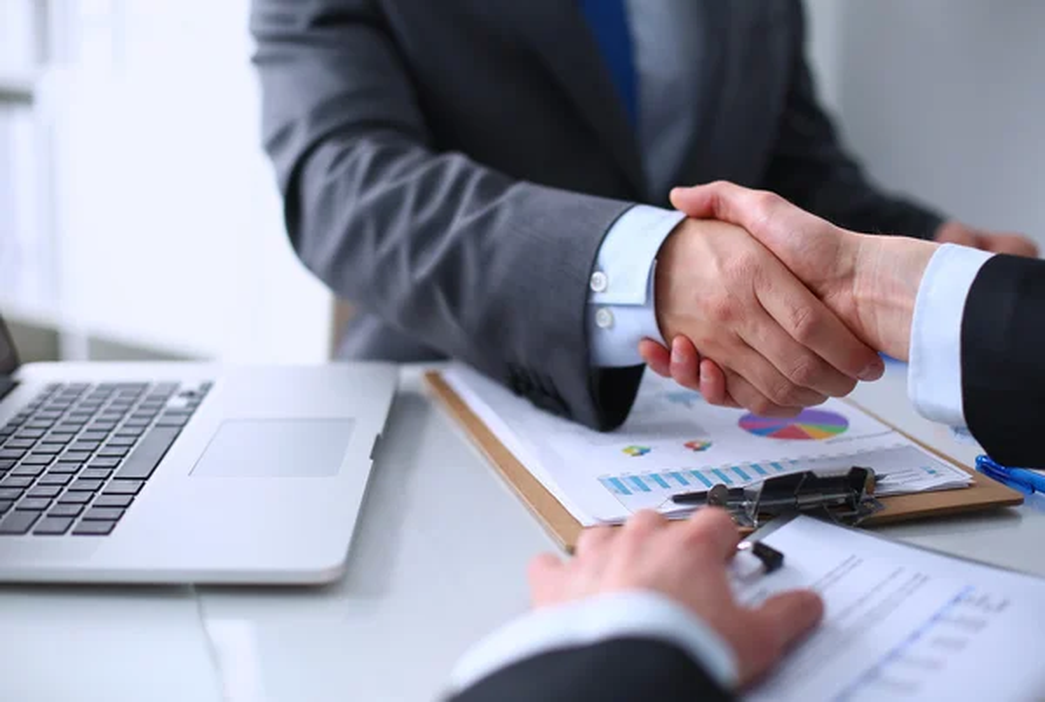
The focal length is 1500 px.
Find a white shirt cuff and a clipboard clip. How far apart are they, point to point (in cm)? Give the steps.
White shirt cuff: at (941, 333), depth ≈ 70.5 cm
Clipboard clip: at (796, 497), depth ≈ 69.7 cm
Difference across the image ≈ 10.3 cm
Depth difference = 70.5 − 69.7 = 0.8 cm
Distance = √(difference across the image² + depth difference²) = √(10.3² + 0.8²) = 10.3 cm
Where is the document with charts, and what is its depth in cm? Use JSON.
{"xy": [690, 450], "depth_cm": 78.7}
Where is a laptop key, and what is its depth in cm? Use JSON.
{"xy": [147, 455], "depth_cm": 75.4}
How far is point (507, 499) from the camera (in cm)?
74.8
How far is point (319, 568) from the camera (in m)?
0.65
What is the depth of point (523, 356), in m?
0.86
